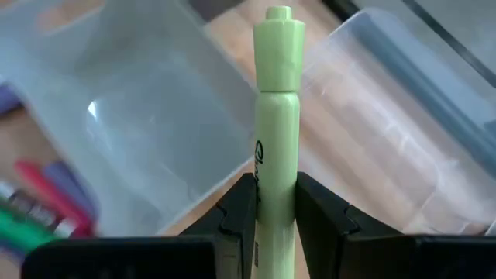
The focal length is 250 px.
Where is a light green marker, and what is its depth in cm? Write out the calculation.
Position in the image: (280, 32)
Opposite edges: (256, 142), (297, 142)
Size in pixels = 297 - 256 = 41 px
Real size: about 1.4 cm
Distance from the camera = focal length * real size / size in pixels = 250 * 1.4 / 41 = 8.5 cm
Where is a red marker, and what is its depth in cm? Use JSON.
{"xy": [26, 167], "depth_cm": 21.7}
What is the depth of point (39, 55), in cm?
20.8
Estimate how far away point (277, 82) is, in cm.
8.2
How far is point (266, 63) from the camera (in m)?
0.082
